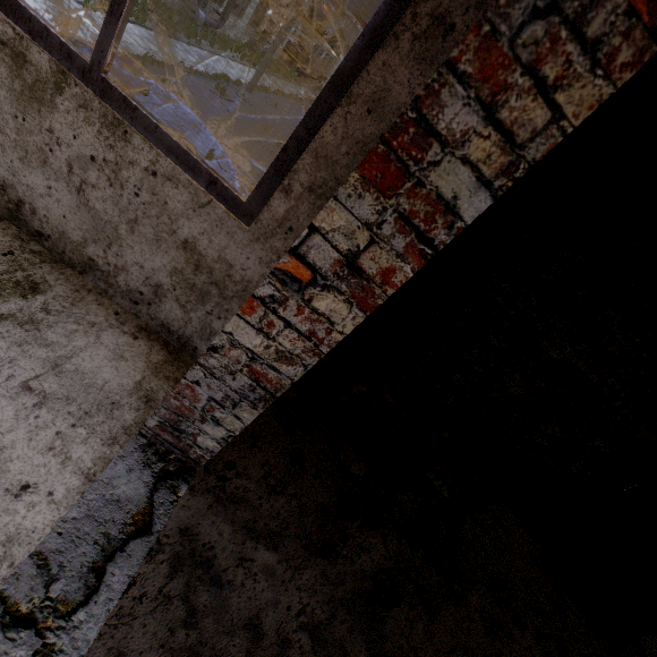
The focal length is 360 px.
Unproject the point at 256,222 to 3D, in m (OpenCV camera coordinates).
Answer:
(-0.30, -0.45, 1.54)

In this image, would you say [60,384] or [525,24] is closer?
[525,24]

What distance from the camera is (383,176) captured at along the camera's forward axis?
2.92 feet

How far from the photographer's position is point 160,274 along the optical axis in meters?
1.76

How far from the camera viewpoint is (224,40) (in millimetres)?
32161

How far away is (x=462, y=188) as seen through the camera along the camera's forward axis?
2.85 ft

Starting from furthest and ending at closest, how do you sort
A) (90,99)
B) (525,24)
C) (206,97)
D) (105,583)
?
(206,97) → (90,99) → (105,583) → (525,24)

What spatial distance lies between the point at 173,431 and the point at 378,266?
43.1 inches

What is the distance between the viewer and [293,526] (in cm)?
173

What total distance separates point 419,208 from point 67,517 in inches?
57.5

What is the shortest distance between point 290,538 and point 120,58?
20.8 metres

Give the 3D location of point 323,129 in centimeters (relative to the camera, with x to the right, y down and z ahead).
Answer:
(-2, -73, 133)

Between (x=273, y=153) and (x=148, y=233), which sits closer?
(x=148, y=233)

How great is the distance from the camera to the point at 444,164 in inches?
33.6

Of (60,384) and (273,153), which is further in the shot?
(273,153)

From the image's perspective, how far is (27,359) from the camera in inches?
57.1

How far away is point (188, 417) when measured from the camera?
1.45 metres

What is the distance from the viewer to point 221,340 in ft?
4.04

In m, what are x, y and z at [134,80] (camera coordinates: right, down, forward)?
(-8.05, -10.27, 15.28)

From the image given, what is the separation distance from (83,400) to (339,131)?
4.75 feet

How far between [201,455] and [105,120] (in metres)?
1.41

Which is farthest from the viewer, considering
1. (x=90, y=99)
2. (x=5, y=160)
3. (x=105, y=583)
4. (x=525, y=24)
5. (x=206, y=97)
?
(x=206, y=97)

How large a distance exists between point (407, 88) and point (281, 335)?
3.06ft
